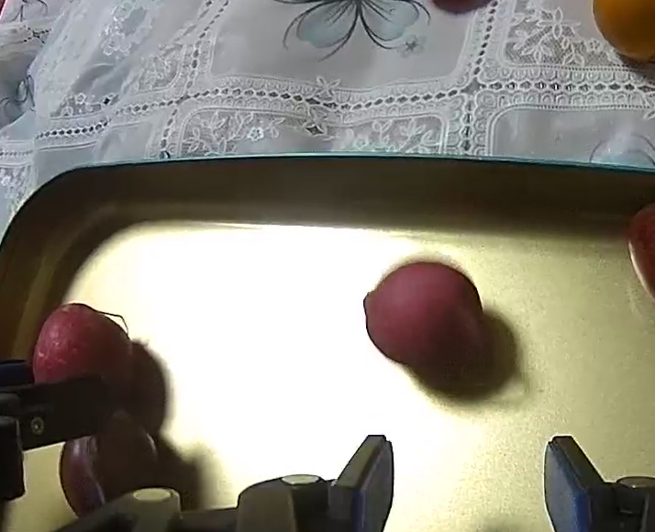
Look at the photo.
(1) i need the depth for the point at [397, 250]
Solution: 240 millimetres from the camera.
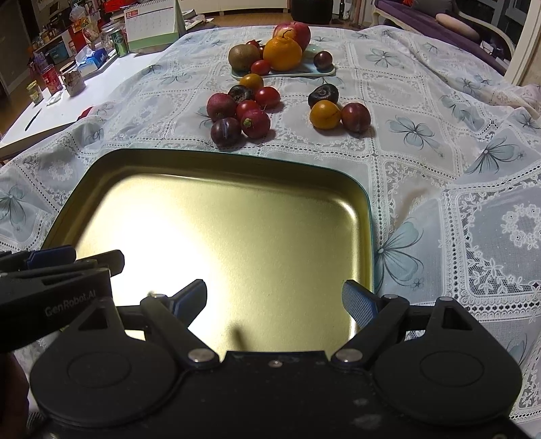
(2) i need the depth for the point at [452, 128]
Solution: 323 millimetres from the camera.
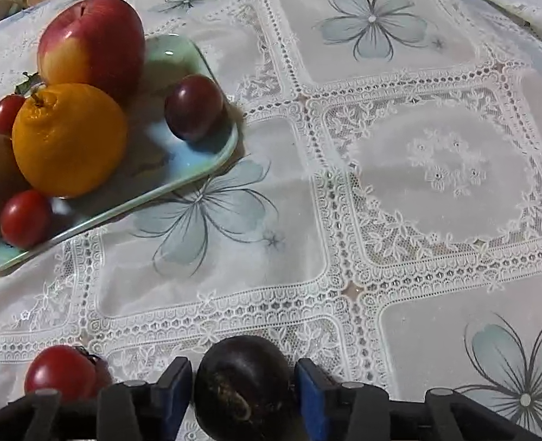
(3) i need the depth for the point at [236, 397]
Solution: 118 millimetres from the camera.
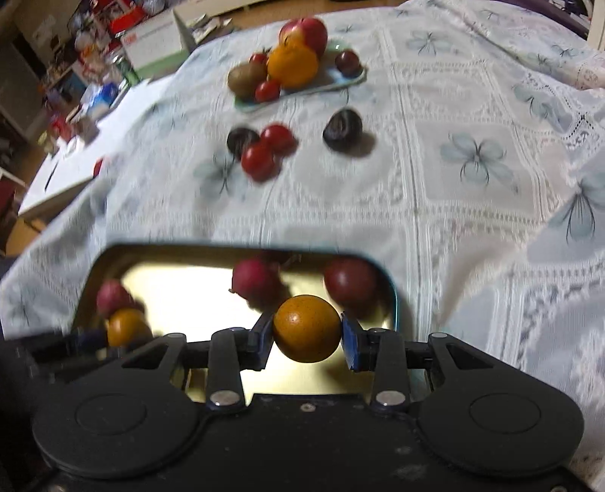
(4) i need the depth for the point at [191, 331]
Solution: 230 millimetres from the camera.
